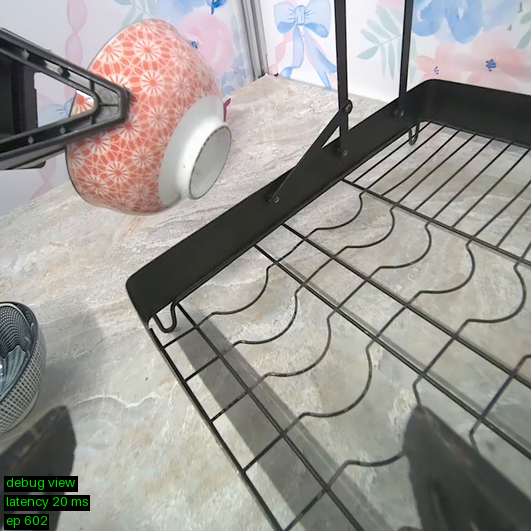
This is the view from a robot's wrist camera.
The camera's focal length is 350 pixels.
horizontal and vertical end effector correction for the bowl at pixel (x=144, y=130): Left 5.3cm / up 4.8cm.
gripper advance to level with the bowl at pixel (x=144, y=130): 12.1cm.
